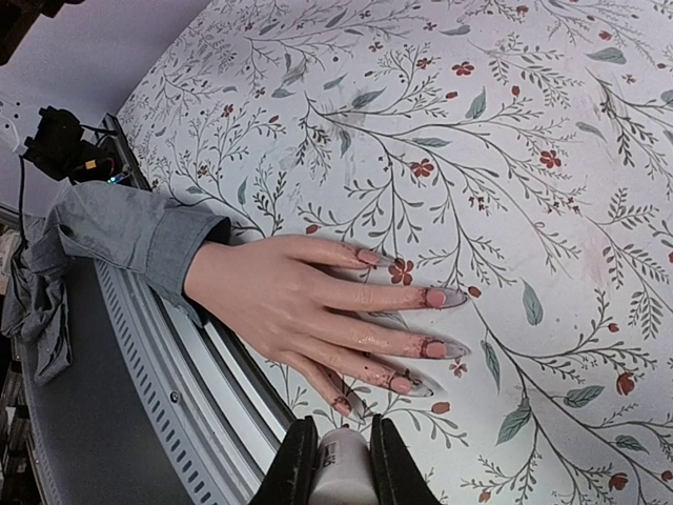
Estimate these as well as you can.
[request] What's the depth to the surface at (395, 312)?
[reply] The surface at (395, 312) appears at a camera distance of 8.6 inches.
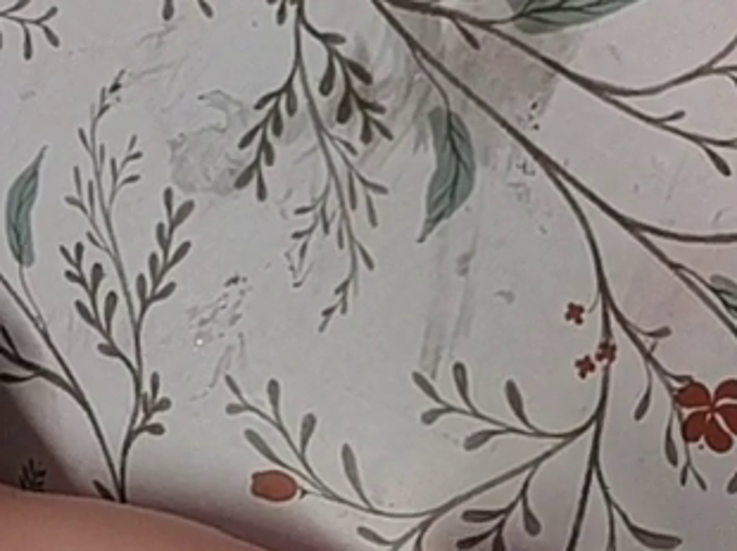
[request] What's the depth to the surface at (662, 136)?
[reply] The surface at (662, 136) appears at a camera distance of 5.9 inches.
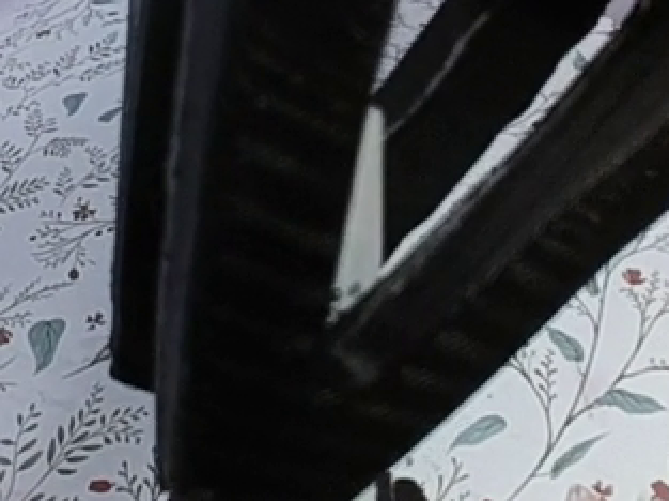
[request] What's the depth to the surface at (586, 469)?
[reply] The surface at (586, 469) appears at a camera distance of 10.6 inches.
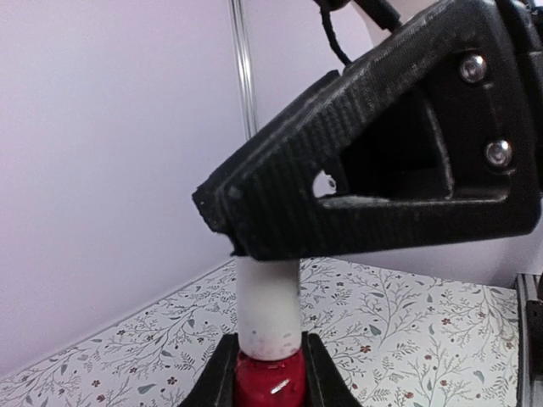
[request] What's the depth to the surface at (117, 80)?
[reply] The surface at (117, 80) appears at a camera distance of 20.9 inches.
